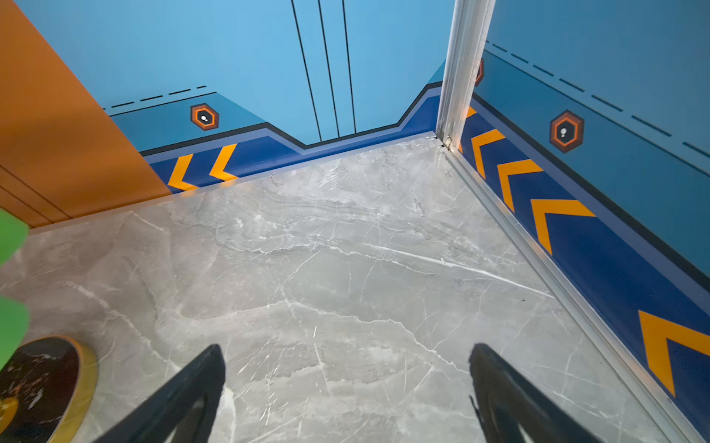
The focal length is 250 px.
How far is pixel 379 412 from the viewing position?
239mm

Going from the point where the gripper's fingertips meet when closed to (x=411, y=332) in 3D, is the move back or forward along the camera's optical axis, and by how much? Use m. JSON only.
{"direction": "forward", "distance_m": 0.185}

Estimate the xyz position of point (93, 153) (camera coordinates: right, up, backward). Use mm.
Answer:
(-436, 99, -428)

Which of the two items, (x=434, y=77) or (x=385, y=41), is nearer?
(x=385, y=41)

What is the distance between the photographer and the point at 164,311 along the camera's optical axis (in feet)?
1.086

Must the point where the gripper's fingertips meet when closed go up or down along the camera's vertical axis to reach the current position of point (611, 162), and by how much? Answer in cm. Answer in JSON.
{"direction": "up", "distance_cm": 10.2}

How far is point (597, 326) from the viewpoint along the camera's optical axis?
27.1 centimetres

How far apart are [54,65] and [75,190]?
224mm

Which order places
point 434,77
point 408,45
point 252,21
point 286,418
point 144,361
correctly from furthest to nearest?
point 434,77, point 408,45, point 252,21, point 144,361, point 286,418

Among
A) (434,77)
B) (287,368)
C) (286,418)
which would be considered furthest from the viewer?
(434,77)

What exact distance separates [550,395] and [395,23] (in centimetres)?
48.6

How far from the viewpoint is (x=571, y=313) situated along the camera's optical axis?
274 mm

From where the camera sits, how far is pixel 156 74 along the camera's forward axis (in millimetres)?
374

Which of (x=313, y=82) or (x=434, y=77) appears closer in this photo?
(x=313, y=82)

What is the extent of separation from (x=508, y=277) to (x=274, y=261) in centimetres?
30.8

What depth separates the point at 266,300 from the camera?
323 millimetres

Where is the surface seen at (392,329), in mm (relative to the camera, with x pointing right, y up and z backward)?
(53, -124, -284)

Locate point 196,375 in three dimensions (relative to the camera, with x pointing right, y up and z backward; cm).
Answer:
(-4.7, -4.8, -7.8)

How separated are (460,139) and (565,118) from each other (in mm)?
226

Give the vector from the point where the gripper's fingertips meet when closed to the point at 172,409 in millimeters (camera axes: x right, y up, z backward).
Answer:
(-46, 0, 26)

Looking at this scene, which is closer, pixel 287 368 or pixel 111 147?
pixel 287 368

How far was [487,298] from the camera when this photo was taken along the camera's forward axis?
293mm

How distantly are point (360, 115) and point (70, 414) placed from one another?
54.0cm

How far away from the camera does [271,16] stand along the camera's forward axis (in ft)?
1.174

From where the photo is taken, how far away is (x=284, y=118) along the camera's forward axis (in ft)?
1.515

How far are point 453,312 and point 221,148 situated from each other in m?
0.464

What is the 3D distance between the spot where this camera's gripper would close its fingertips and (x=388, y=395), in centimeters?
19.7
